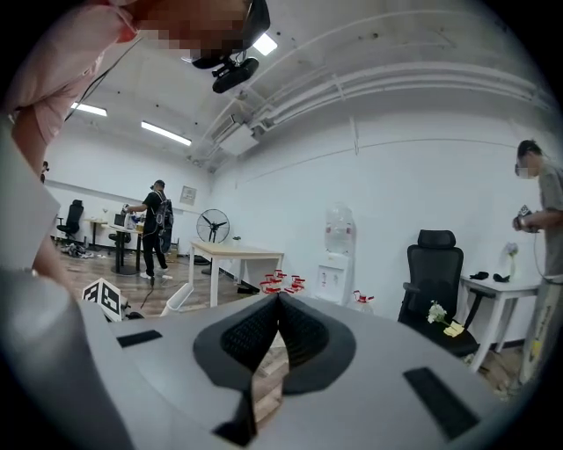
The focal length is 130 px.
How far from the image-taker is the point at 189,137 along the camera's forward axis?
2549 millimetres

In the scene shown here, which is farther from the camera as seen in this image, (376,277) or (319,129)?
(319,129)

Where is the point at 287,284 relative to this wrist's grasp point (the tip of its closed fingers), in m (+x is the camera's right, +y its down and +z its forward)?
(0.063, 0.539, 1.239)

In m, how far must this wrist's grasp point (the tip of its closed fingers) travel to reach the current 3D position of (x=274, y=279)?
1.285

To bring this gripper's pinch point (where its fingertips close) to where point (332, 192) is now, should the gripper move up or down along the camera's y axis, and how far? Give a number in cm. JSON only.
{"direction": "up", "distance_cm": 47.6}

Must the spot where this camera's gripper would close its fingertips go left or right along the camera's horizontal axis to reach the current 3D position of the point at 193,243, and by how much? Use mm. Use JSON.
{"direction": "left", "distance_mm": 1199}

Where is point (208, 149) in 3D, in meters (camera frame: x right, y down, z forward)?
(-1.969, -2.119, 3.045)

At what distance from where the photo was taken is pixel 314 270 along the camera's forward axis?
1476 millimetres

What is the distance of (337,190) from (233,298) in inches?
77.02

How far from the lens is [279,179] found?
205.8cm

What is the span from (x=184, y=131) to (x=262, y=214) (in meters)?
2.982

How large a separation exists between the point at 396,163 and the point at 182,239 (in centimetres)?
483.8

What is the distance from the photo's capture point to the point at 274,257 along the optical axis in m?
1.677

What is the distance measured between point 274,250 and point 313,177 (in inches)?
45.19

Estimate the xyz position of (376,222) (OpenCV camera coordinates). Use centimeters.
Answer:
(92.2, -5.2, 113.9)

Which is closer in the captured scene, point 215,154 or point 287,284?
point 287,284

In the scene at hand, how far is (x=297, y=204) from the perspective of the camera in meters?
1.763

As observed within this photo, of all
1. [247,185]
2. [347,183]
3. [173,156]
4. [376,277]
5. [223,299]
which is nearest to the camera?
[376,277]

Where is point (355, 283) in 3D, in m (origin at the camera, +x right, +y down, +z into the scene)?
(0.734, 0.550, 1.176)

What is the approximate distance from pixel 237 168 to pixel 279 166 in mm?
1507

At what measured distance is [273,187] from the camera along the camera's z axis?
83.34 inches

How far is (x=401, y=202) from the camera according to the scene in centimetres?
100.7

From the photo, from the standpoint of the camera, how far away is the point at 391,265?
1.001 meters

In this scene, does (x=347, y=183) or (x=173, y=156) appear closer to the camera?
(x=347, y=183)

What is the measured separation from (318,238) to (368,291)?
30.24 inches

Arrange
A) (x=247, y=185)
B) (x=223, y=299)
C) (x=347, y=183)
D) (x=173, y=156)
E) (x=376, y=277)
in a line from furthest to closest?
(x=173, y=156) > (x=247, y=185) > (x=223, y=299) > (x=347, y=183) > (x=376, y=277)

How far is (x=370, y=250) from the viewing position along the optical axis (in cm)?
114.1
